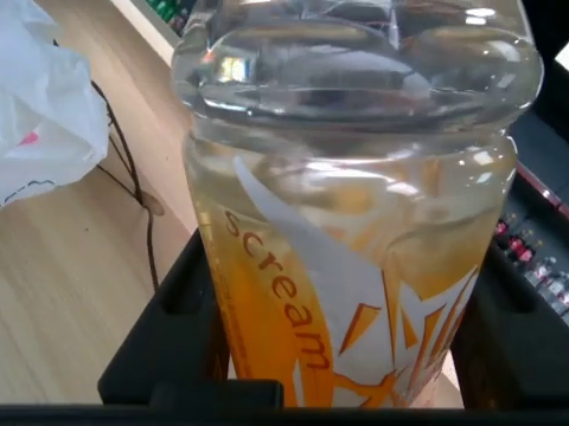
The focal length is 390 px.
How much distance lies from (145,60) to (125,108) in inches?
2.88

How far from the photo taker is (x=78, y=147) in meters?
0.26

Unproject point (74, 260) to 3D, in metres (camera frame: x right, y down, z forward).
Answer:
(-0.170, 0.039, 0.322)

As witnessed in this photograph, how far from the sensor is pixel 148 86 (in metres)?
0.55

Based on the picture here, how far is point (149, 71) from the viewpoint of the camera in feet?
1.79

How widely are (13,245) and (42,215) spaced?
5.5 cm

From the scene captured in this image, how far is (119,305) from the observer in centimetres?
31.8

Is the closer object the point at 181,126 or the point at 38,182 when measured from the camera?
the point at 38,182

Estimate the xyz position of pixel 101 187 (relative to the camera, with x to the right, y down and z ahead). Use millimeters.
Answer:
(-206, -29, 448)

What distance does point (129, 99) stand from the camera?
0.56 metres

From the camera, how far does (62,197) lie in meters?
0.39

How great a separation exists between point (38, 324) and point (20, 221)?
0.348 ft

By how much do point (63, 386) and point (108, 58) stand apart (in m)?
0.49

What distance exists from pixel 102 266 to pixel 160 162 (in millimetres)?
233

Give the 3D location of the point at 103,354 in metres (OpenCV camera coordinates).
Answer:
(-0.124, 0.098, 0.272)

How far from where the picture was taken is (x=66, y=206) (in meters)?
0.38

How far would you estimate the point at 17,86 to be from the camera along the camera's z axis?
253 mm

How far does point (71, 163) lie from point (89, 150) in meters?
0.01

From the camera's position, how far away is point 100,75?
585 millimetres
